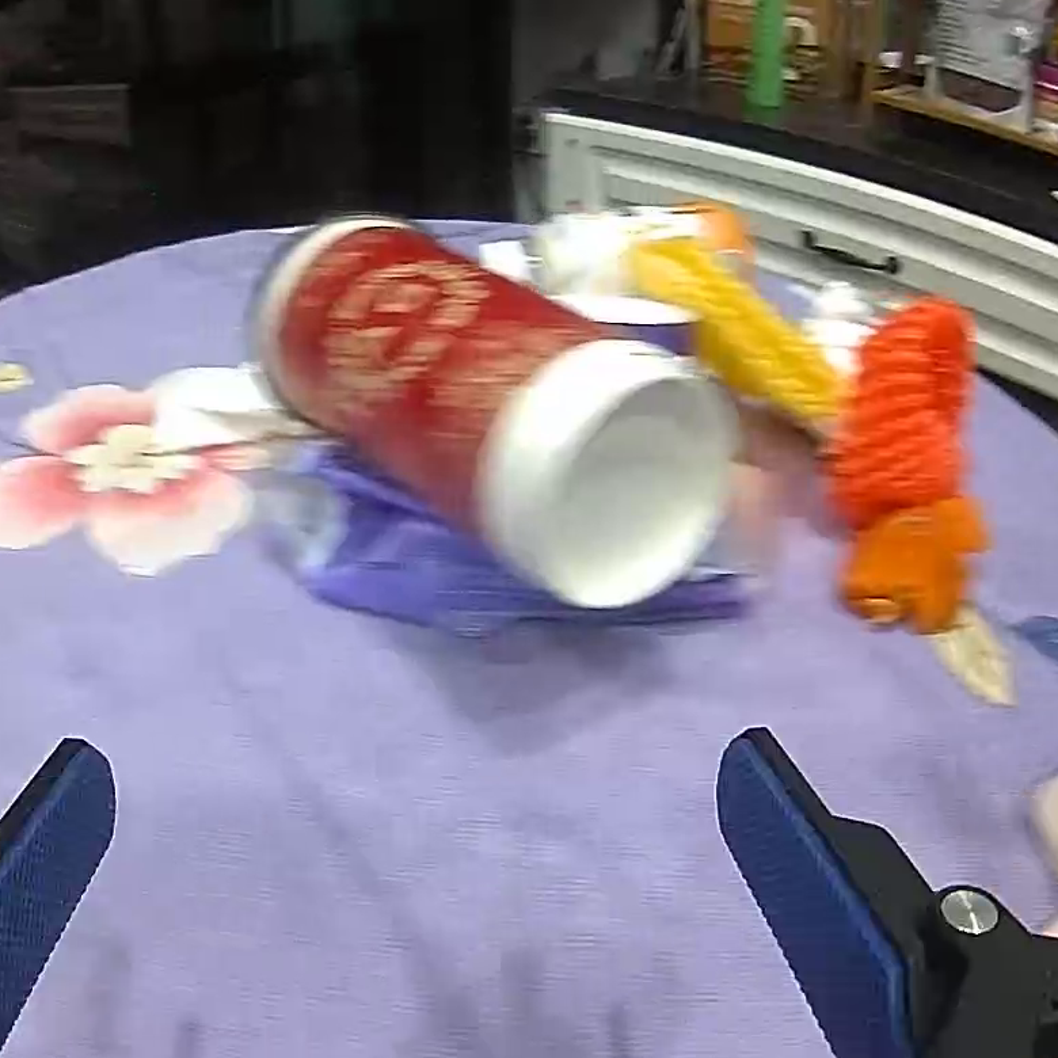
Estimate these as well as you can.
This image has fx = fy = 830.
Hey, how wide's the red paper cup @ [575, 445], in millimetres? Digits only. 60
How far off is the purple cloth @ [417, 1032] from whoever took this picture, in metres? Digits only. 0.161
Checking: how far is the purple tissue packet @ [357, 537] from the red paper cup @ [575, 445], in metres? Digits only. 0.109
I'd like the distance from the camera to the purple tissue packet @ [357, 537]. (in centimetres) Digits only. 26.9
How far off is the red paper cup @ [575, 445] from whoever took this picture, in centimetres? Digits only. 17.7
